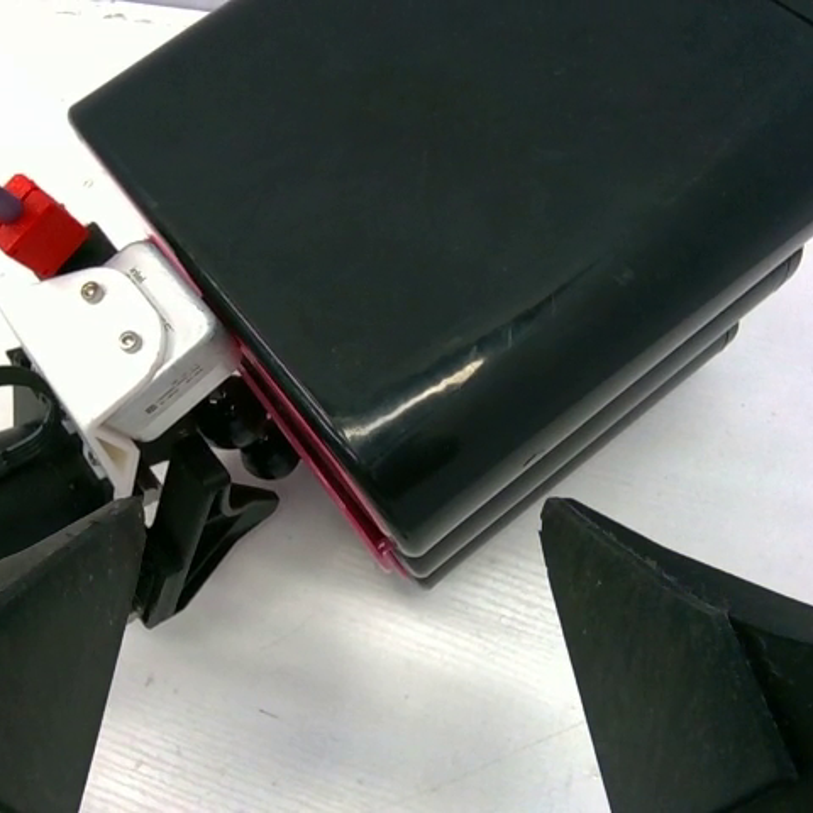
Q1. Is the gripper going to be short of the glossy black knob at pixel (268,458) even after moving 200 mm in the direction it points?
A1. No.

Q2. Determine the left-right offset of the glossy black knob at pixel (268,458) from the fingertips.
A2. Left 32 mm.

